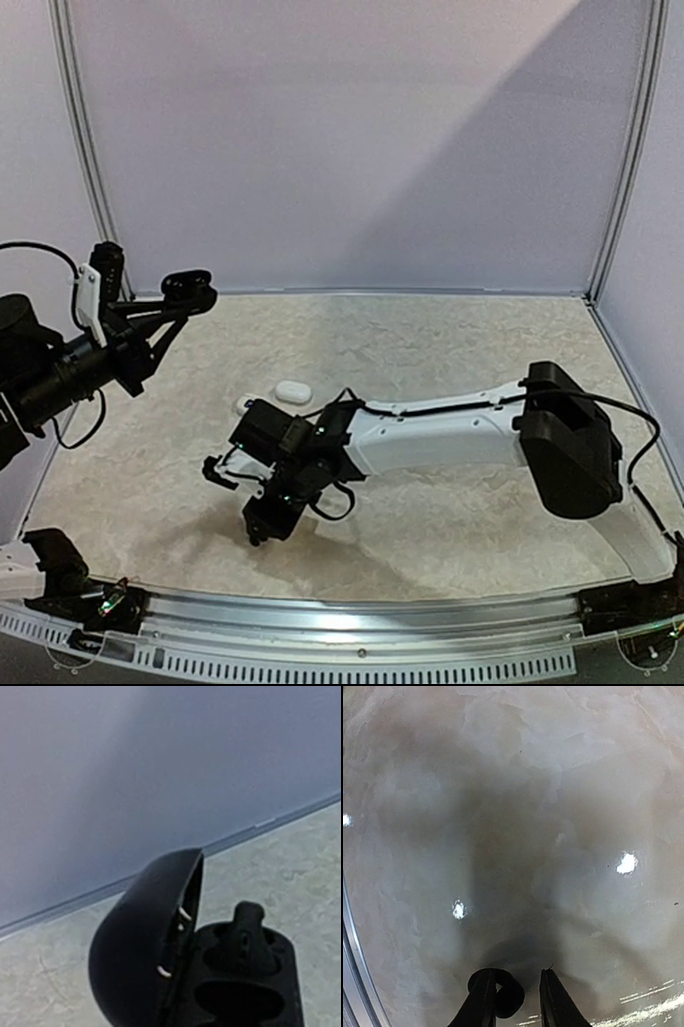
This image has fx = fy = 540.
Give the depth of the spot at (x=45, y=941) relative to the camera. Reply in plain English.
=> Seen from the camera, the spot at (x=45, y=941) lies at a depth of 0.657 m.
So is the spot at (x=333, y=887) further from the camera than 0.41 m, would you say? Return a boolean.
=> True
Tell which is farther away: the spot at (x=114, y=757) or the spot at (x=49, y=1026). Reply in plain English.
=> Between the spot at (x=114, y=757) and the spot at (x=49, y=1026), the object deeper in the scene is the spot at (x=114, y=757).
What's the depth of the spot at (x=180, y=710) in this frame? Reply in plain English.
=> The z-distance from the camera to the spot at (x=180, y=710) is 0.717 m.
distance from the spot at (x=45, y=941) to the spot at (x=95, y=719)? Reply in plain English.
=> The spot at (x=45, y=941) and the spot at (x=95, y=719) sit about 0.282 m from each other.
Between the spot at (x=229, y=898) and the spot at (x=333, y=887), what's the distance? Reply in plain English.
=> As the crow flies, the spot at (x=229, y=898) to the spot at (x=333, y=887) is 0.145 m.
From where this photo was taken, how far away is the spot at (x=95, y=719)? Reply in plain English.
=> The distance between the lens and the spot at (x=95, y=719) is 0.653 m.
